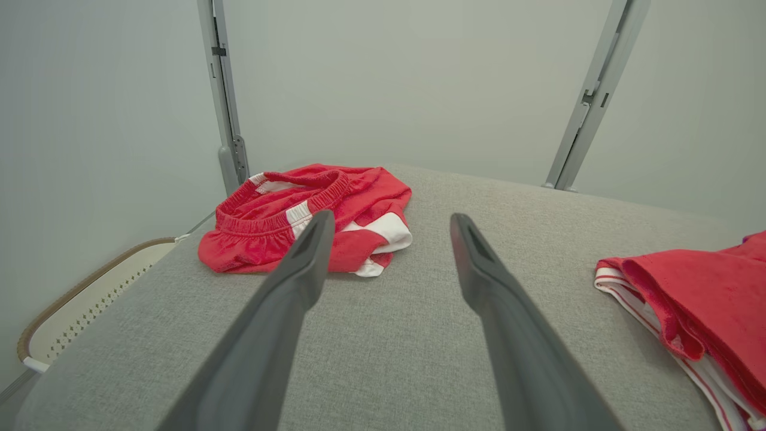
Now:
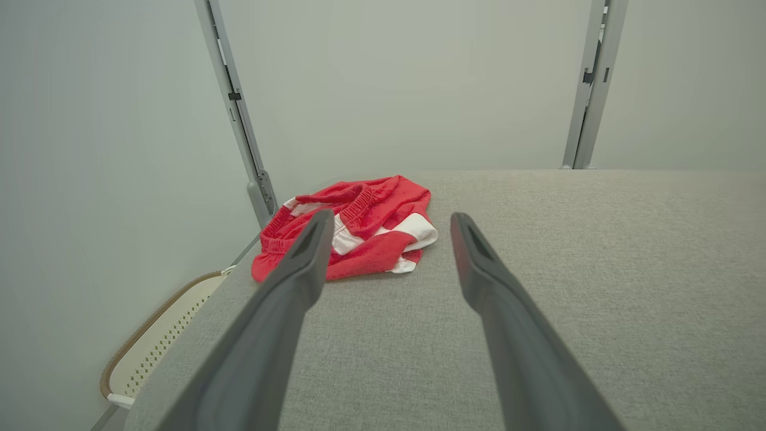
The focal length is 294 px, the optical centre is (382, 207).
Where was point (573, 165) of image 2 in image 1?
[556, 184]
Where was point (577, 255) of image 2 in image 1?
[553, 284]
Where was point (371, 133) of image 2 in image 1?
[360, 117]
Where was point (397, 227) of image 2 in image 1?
[370, 225]
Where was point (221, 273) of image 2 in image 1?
[174, 240]
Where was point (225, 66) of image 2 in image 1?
[214, 18]
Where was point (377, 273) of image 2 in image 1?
[339, 273]
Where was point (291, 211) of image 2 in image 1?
[257, 187]
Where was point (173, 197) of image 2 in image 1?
[130, 149]
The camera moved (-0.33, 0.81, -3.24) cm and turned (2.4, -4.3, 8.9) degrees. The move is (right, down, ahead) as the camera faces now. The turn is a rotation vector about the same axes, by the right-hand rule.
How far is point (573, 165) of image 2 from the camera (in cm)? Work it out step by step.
Same point in image 1: (556, 184)
Lens distortion: small
Corrected for the turn = (556, 184) rotated by (-2.4, 4.3, -8.9) degrees = (581, 166)
Parallax in x = 581 - 573 = 8 px, too small to triangulate
Depth by eye: about 84.8 cm
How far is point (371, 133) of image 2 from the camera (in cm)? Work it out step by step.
Same point in image 1: (360, 117)
Lens distortion: small
Corrected for the turn = (360, 117) rotated by (-2.4, 4.3, -8.9) degrees = (370, 133)
Parallax in x = 370 - 371 = -1 px, too small to triangulate
Depth by eye: about 89.7 cm
